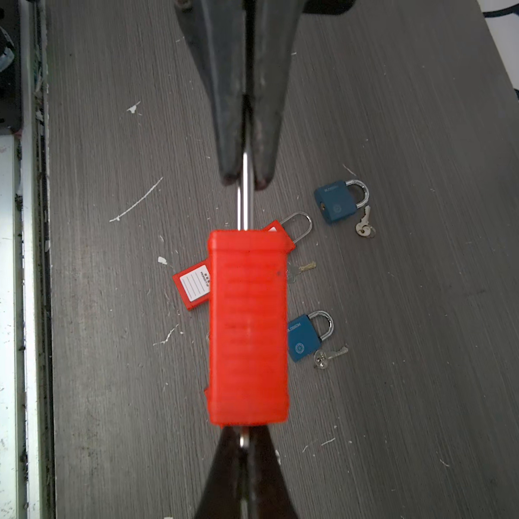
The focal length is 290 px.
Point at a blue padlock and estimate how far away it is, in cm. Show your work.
Position in the image: (304, 341)
Edge pixels: (300, 316), (317, 349)
Size in pixels = √((317 − 300)² + (349 − 316)²) = 37 px
Physical size ≈ 3.9 cm
Depth = focal length × physical size ÷ size in pixels = 290 × 3.9 ÷ 37 = 30.6 cm
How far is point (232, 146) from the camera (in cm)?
7.6
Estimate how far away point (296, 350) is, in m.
0.315
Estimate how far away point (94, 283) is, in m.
0.315
